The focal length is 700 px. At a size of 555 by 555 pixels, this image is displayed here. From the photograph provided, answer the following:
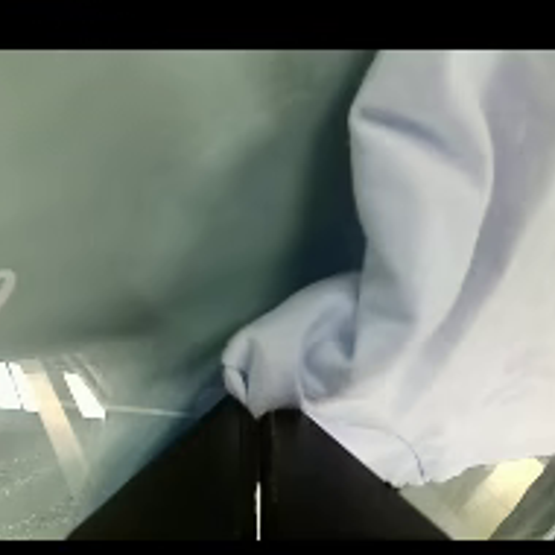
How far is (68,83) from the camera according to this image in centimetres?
11.8

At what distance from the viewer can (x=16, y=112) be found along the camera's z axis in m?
0.115

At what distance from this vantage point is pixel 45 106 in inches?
4.63

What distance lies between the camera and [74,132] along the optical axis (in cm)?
12.2

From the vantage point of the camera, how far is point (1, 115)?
0.114 meters

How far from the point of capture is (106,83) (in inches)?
4.79
